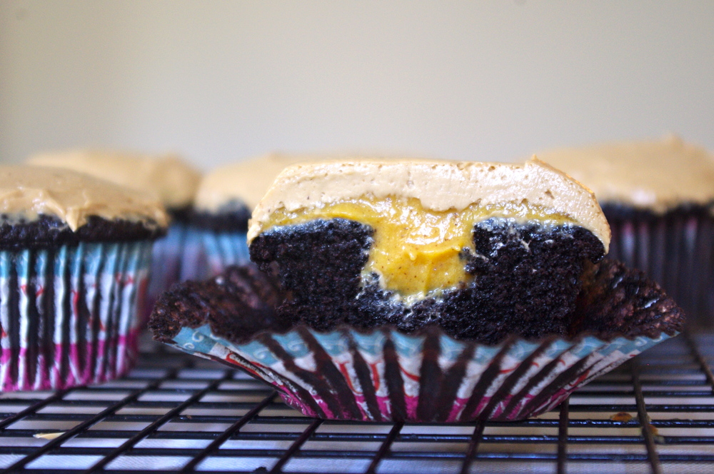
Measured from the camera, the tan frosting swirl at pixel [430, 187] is eight inches away.
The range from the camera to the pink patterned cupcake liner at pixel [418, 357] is seven inches.
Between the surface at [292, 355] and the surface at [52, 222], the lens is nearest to the surface at [292, 355].
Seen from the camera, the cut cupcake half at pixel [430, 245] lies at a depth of eight inches.
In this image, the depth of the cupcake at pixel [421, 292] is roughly eight inches.
